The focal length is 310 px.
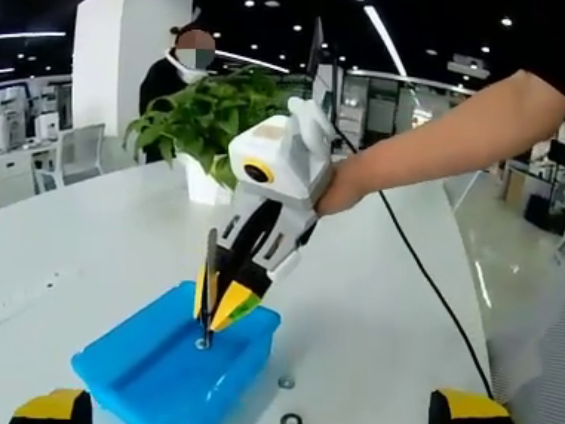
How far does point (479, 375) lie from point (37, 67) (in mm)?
6312

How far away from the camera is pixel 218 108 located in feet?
2.068

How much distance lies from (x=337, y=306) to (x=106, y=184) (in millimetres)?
855

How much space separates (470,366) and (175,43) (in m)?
1.790

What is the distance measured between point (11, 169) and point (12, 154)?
122 mm

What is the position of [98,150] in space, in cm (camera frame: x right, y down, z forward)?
(-153.6, -57.2, 230.3)

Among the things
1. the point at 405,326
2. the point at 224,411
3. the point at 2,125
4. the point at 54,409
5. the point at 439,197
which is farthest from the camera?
the point at 2,125

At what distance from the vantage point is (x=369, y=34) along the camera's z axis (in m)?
4.477

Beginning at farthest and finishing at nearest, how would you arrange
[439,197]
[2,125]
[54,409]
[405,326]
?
1. [2,125]
2. [439,197]
3. [405,326]
4. [54,409]

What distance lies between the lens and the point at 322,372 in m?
0.284

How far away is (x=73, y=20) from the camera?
10.450ft

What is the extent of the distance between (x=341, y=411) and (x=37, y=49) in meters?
6.144

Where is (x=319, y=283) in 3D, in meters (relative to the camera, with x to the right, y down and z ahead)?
(0.055, 0.105, 0.451)

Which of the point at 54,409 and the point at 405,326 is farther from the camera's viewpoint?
the point at 405,326

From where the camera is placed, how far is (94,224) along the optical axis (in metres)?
0.593

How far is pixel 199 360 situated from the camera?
11.02 inches

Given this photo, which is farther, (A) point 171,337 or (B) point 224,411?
(A) point 171,337

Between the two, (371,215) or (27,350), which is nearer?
(27,350)

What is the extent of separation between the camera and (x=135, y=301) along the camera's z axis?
362mm

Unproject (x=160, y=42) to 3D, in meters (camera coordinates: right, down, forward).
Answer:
(-1.311, -1.979, 2.996)

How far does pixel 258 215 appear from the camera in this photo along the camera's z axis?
29.0 cm

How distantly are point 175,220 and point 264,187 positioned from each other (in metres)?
0.438

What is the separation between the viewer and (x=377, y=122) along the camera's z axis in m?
5.837
